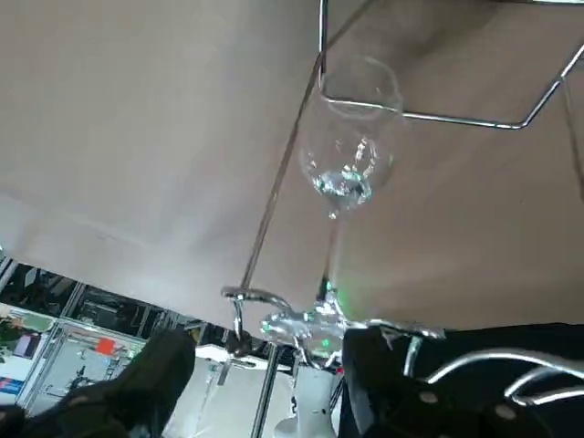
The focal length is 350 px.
Q: Find the depth of pixel <250, 181>.
A: 51.9 cm
B: 35.5 cm
C: 24.3 cm
D: 75.8 cm
A: A
Q: Need depth of pixel <129, 182> from the camera.
A: 59.8 cm
B: 38.0 cm
A: A
Q: Tell me the distance from the viewpoint to pixel <519, 259>.
A: 81.0 cm
B: 37.5 cm
C: 55.1 cm
A: C
Q: Depth-wise, pixel <208, 401> or pixel <337, 378>: which comes first?
A: pixel <208, 401>
B: pixel <337, 378>
A: B
